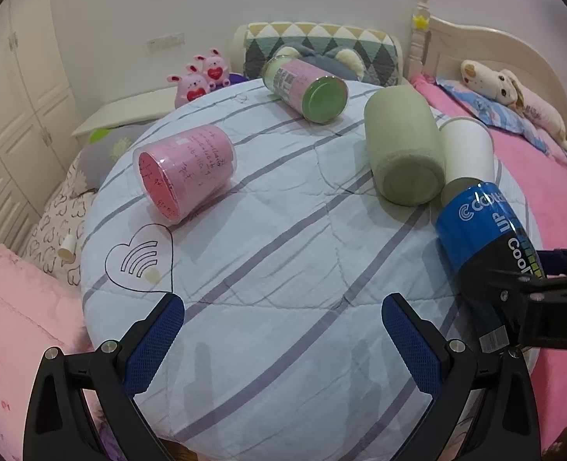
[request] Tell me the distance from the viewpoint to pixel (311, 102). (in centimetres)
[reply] about 24.2cm
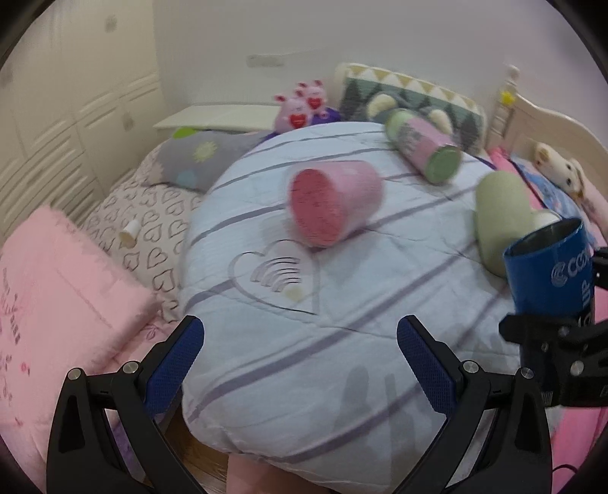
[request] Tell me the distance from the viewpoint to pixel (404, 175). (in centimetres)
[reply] about 27.4cm
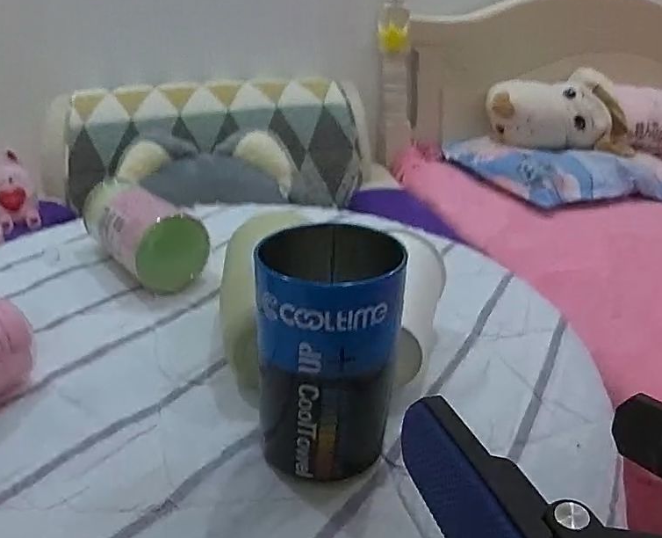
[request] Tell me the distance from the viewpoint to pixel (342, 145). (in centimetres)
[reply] about 119.2cm
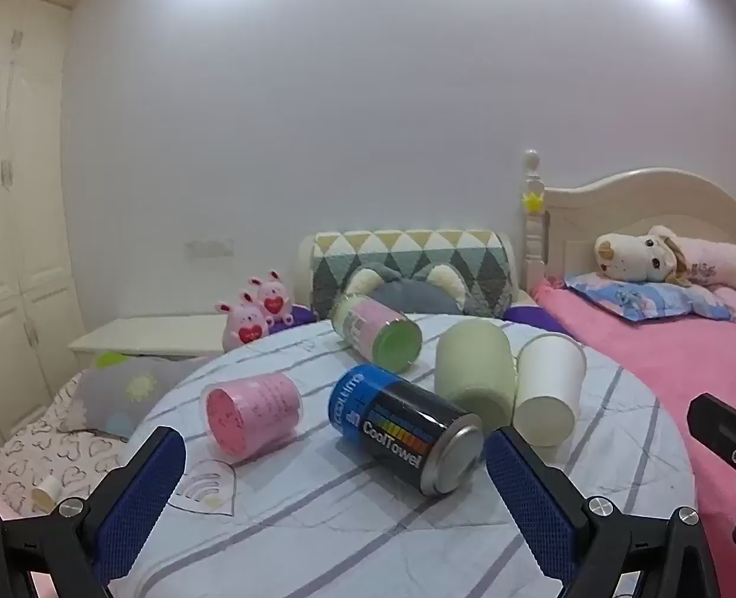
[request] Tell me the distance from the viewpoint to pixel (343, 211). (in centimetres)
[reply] about 132.9cm
